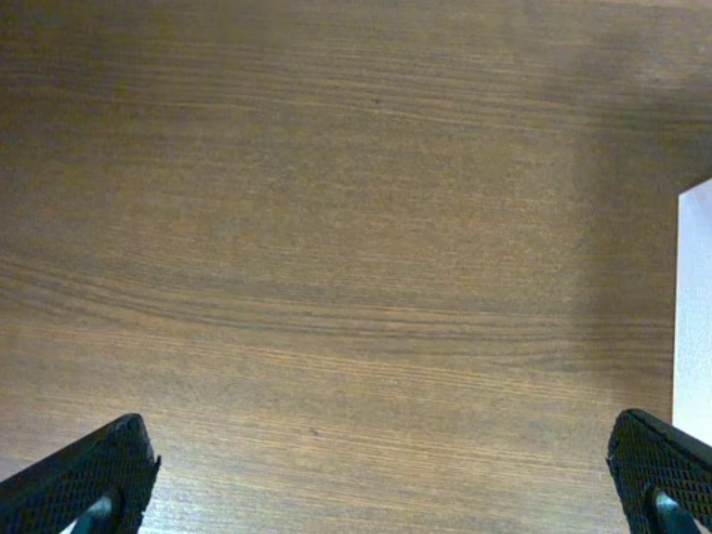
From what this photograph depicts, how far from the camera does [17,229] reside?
0.39 m

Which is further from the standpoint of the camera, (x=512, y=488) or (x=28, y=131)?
(x=28, y=131)

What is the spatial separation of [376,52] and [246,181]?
0.14m

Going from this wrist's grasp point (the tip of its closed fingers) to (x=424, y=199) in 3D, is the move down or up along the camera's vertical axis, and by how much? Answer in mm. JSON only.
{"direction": "up", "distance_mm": 83}

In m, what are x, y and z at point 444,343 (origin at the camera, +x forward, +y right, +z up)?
(0.332, 0.062, -0.053)

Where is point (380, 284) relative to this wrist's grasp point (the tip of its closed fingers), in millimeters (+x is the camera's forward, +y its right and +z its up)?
(249, 12, 22)

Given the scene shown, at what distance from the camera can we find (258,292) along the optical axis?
1.164 feet

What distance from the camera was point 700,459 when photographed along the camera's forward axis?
0.221ft

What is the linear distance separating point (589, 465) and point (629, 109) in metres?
0.25

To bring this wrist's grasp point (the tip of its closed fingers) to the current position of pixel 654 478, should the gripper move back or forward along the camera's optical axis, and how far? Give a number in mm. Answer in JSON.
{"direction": "back", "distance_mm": 17}

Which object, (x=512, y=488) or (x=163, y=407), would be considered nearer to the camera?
(x=512, y=488)

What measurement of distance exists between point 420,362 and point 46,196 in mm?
315

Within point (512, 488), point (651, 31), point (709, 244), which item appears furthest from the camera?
point (651, 31)

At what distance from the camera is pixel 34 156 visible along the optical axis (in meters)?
0.40

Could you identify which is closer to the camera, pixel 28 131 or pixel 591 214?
pixel 591 214

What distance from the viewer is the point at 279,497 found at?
1.090ft

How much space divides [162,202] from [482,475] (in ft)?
1.00

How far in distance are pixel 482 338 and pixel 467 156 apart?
0.13 m

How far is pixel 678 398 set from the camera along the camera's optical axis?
29.9 cm

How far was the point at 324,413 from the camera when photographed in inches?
13.24

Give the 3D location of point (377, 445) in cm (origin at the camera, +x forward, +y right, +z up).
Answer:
(32.8, 1.5, -12.2)

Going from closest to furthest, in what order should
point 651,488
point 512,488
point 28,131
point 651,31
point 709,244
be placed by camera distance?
point 651,488 < point 709,244 < point 512,488 < point 651,31 < point 28,131

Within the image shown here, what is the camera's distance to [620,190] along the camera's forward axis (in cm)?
33.1

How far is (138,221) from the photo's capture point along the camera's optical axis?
0.38 meters

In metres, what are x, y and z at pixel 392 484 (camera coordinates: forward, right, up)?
(0.324, 0.025, -0.147)

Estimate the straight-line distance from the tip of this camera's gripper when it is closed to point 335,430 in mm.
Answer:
252

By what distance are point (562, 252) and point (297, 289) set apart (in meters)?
0.19
